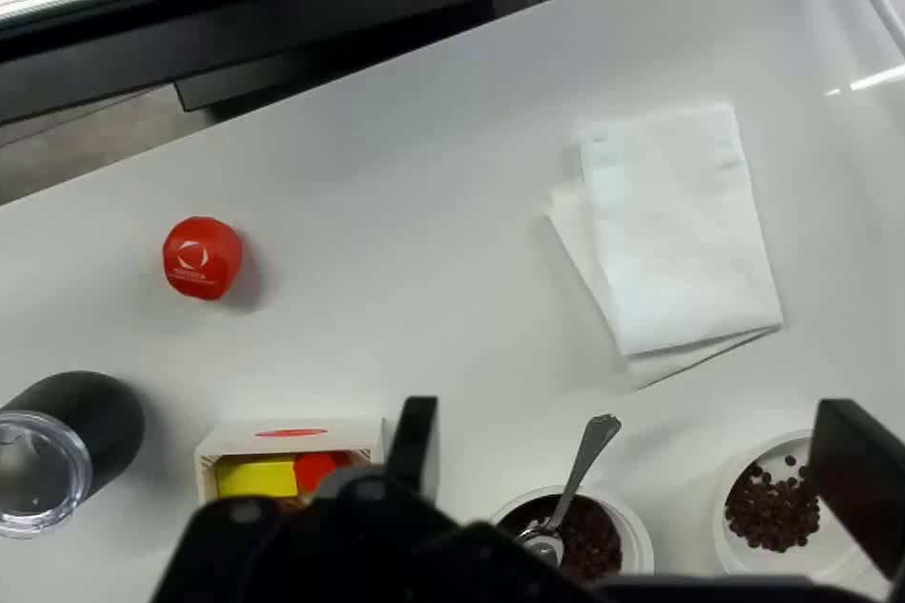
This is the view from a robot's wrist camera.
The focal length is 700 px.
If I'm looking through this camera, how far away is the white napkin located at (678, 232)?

54.5 centimetres.

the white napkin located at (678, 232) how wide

15.1 centimetres.

